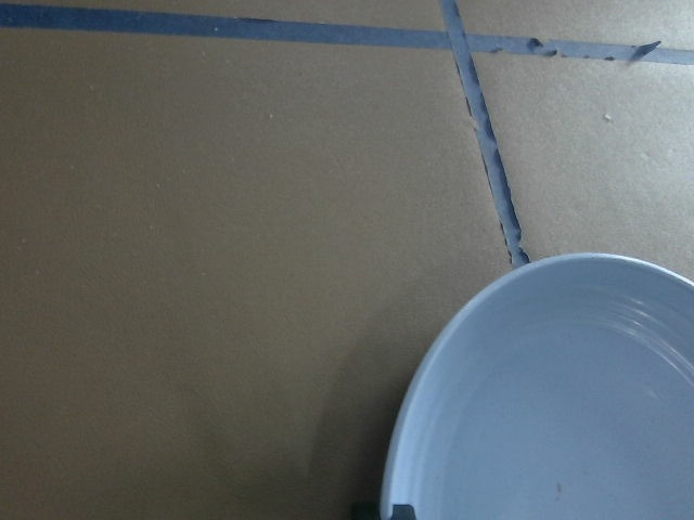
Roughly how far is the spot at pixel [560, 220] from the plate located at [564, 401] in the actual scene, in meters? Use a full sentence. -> The actual distance between the spot at pixel [560, 220] and the plate located at [564, 401] is close to 0.083 m.
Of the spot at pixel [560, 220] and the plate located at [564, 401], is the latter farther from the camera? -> no
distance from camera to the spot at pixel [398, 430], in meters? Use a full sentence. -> From the viewpoint of this photo, the spot at pixel [398, 430] is 0.165 m away.
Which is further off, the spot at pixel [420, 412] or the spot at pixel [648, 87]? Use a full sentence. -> Given the spot at pixel [420, 412] and the spot at pixel [648, 87], the farther one from the lens is the spot at pixel [648, 87].
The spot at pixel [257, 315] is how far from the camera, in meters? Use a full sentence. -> In camera coordinates, the spot at pixel [257, 315] has a depth of 0.176 m.
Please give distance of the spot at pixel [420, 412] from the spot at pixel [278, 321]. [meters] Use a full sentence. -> The distance separating the spot at pixel [420, 412] and the spot at pixel [278, 321] is roughly 0.058 m.
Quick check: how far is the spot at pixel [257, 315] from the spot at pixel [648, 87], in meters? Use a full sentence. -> The segment joining the spot at pixel [257, 315] and the spot at pixel [648, 87] has a length of 0.257 m.
